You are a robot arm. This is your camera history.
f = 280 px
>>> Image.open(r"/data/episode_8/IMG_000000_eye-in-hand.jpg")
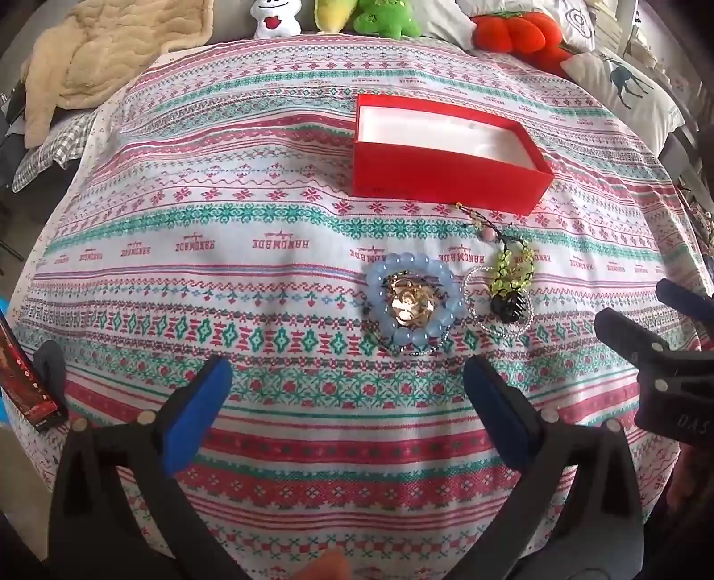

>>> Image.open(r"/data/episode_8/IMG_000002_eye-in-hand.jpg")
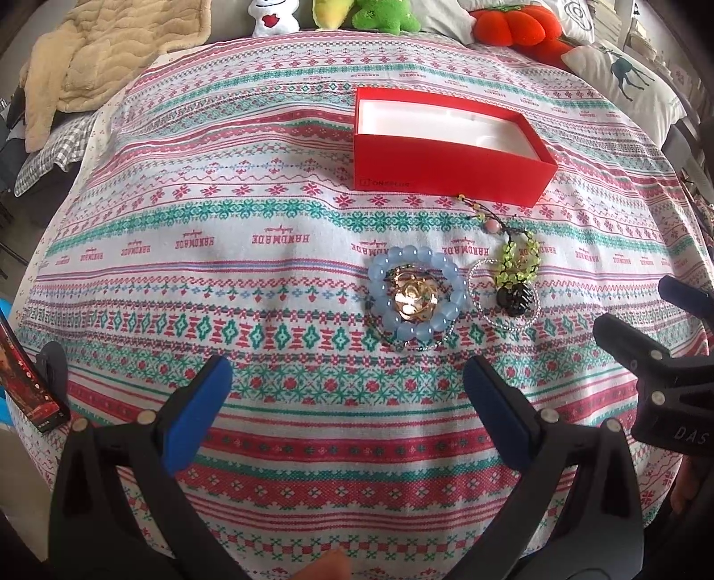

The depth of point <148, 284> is 17 cm.
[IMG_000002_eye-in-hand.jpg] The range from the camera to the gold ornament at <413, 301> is 17 cm.
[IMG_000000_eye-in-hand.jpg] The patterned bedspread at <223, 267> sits 18 cm from the camera.
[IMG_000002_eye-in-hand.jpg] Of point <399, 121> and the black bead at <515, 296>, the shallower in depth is the black bead at <515, 296>.
